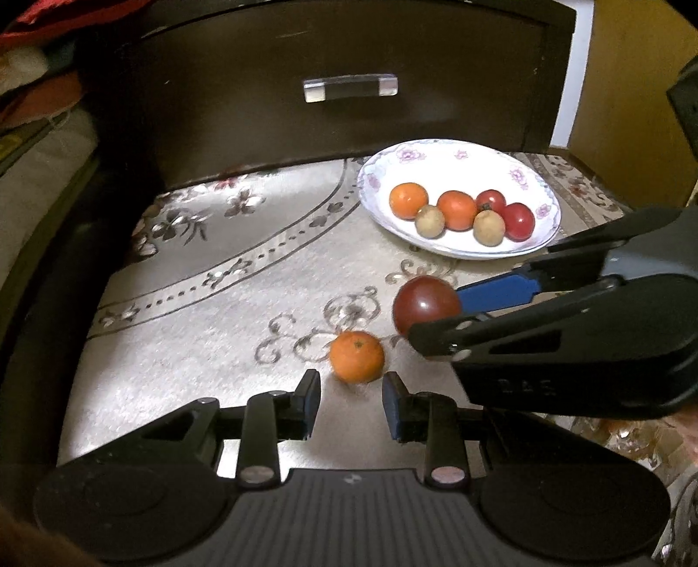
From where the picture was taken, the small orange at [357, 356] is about 17 centimetres away.
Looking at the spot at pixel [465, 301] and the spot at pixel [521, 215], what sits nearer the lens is the spot at pixel [465, 301].
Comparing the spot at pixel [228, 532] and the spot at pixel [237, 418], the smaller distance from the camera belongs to the spot at pixel [228, 532].
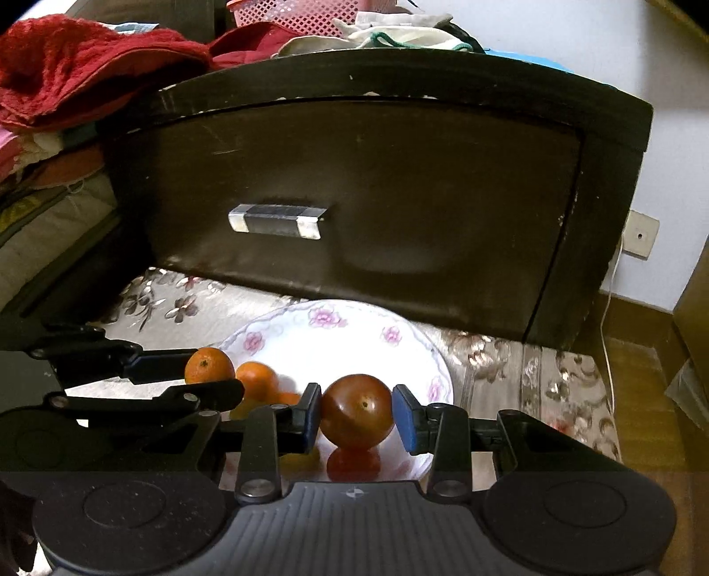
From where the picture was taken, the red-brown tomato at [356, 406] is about 13 centimetres away.
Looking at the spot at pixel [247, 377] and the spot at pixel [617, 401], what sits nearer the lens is the spot at pixel [247, 377].
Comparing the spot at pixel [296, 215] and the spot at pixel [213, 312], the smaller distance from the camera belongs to the spot at pixel [296, 215].
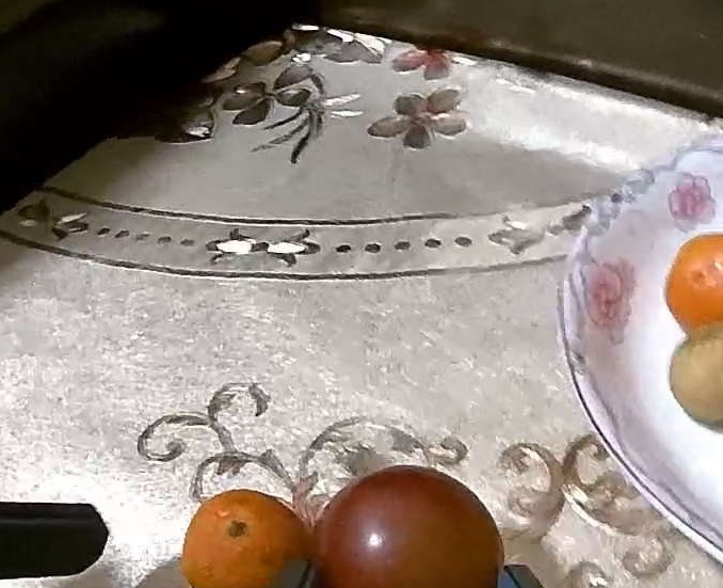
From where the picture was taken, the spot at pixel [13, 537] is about 15 centimetres away.
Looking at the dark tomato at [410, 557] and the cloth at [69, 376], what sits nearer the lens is the dark tomato.
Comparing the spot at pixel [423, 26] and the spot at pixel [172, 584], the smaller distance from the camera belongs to the spot at pixel [172, 584].
